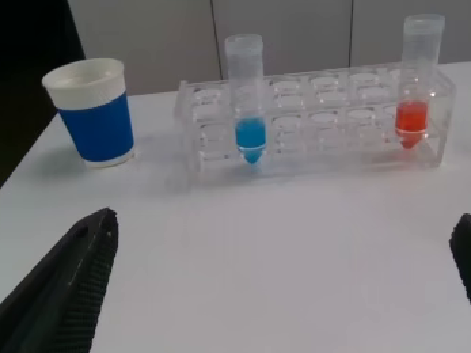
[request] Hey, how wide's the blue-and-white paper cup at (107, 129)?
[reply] My estimate is 6.4 cm.
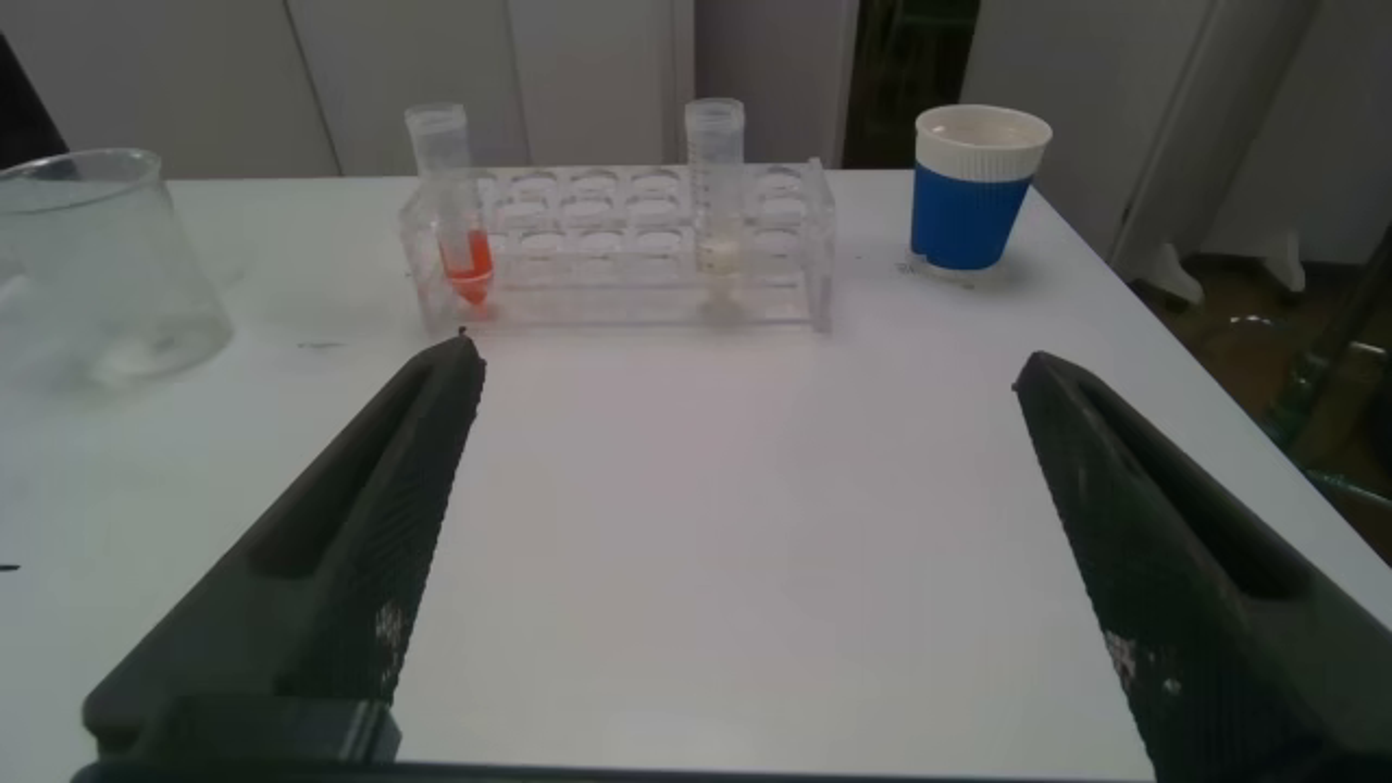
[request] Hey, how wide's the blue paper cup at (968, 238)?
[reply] My estimate is 6.4 cm.
